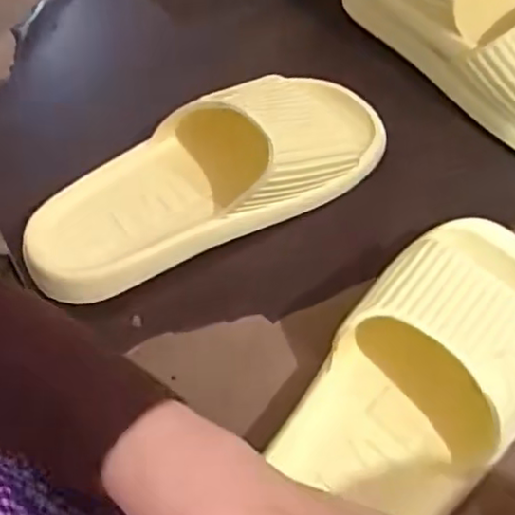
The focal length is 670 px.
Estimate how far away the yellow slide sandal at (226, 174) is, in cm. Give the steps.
Opposite edges: (22, 257), (369, 103)
Real span ≈ 24.1 cm
Span in pixels = √((369 - 22)² + (257 - 103)²) = 380 px
Depth = focal length · real span / span in pixels = 670 · 24.1 / 380 = 42.5 cm
